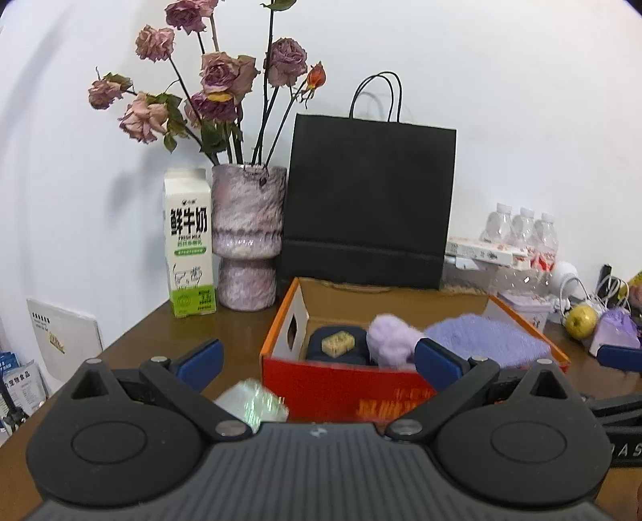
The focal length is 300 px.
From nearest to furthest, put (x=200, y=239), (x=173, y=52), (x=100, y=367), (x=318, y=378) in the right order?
(x=100, y=367), (x=318, y=378), (x=200, y=239), (x=173, y=52)

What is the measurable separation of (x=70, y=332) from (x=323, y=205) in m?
0.867

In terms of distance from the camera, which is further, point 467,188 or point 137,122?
point 467,188

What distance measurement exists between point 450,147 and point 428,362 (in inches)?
14.80

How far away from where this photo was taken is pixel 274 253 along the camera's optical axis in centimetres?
46.7

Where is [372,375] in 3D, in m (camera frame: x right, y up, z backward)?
(0.044, -0.089, -0.233)

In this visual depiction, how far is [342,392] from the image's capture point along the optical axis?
0.791ft

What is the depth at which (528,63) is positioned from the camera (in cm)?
42.1

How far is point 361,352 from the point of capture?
316 mm

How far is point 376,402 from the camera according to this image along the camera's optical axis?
24.3cm

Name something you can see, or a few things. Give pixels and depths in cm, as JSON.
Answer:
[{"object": "small yellow block", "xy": [339, 343], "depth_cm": 31.9}, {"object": "milk carton", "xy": [189, 244], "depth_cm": 42.2}, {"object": "fluffy lilac ball", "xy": [391, 341], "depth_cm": 27.7}, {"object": "shiny iridescent cube", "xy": [253, 403], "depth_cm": 20.3}, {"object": "black paper bag", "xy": [367, 204], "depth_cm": 43.5}, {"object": "orange-red cardboard box", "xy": [345, 391], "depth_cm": 24.0}]

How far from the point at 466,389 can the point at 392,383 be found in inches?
6.86

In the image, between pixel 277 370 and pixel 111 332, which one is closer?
pixel 277 370

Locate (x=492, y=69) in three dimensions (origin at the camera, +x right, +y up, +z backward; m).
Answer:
(0.360, 0.412, -0.441)

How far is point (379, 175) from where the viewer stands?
423 mm

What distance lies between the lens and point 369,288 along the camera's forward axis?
17.78 inches

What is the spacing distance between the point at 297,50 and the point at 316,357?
1.266ft

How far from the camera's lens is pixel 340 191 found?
0.435m
